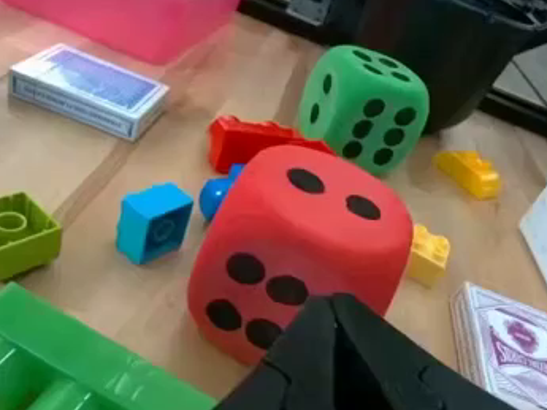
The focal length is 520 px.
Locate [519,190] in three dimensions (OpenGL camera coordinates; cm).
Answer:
(24.9, 1.4, -51.6)

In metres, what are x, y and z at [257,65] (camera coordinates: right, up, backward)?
(-0.016, 0.147, -0.549)

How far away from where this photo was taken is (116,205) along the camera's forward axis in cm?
29.6

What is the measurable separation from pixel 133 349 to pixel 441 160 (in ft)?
1.199

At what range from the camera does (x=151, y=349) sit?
0.226 m

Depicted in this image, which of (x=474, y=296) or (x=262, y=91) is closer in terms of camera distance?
(x=474, y=296)

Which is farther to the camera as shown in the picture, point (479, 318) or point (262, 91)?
point (262, 91)

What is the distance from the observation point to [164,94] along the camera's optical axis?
385 millimetres

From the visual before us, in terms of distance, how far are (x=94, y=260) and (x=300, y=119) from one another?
24.1cm

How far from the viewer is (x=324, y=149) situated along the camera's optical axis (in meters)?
0.353

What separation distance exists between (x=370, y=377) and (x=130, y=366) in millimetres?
129

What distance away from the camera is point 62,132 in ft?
1.101

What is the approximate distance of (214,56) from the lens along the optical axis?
0.528 metres

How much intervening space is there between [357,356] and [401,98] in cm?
33.8

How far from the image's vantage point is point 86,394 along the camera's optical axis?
169 mm

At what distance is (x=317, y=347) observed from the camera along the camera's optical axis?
0.078 meters

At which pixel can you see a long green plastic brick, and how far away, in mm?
[72, 363], 173 mm

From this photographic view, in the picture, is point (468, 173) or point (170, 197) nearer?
point (170, 197)
